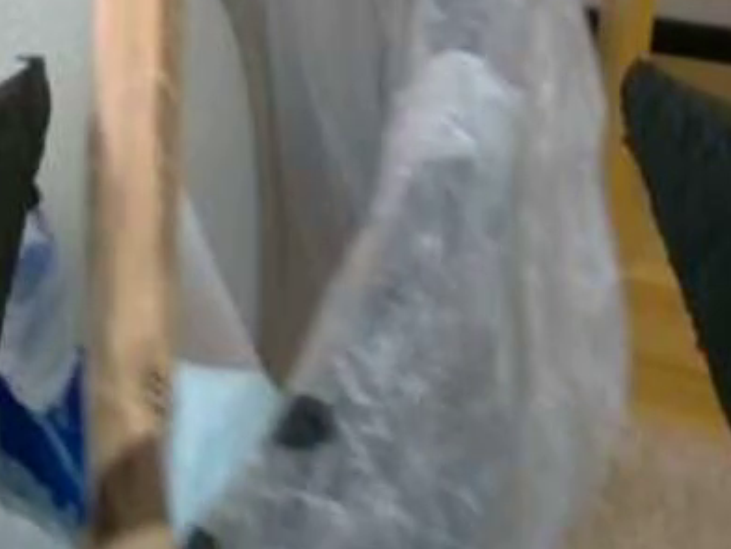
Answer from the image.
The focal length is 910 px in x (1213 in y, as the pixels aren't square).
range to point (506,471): 14 cm.
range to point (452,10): 16 cm.
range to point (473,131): 15 cm.
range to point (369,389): 13 cm.
